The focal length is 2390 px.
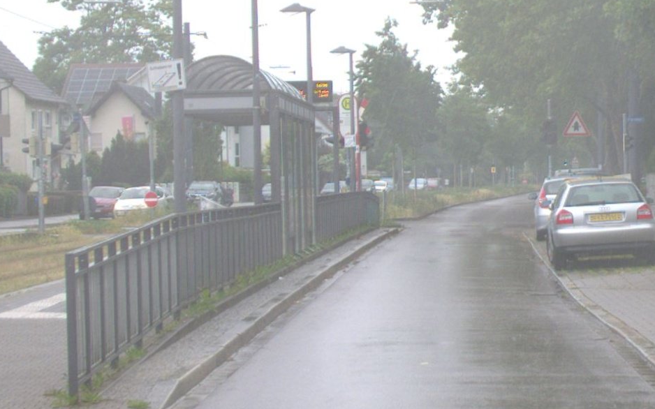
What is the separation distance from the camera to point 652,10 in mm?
57384

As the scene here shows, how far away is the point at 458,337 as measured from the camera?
21.4 meters

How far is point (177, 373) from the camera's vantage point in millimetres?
17002

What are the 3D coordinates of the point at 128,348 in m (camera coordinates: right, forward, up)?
(-1.43, 17.37, -1.03)

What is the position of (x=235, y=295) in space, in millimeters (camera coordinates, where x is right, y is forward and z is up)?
(-914, 23929, -901)

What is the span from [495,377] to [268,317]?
5.70m

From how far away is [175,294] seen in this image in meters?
20.2

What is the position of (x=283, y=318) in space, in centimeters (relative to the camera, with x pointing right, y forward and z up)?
(-44, 2431, -115)

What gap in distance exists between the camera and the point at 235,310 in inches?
947

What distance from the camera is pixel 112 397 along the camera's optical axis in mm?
15706

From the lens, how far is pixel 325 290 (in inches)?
1190

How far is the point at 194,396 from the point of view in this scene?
1617cm

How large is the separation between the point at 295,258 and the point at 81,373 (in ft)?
52.9

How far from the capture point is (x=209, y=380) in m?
17.0
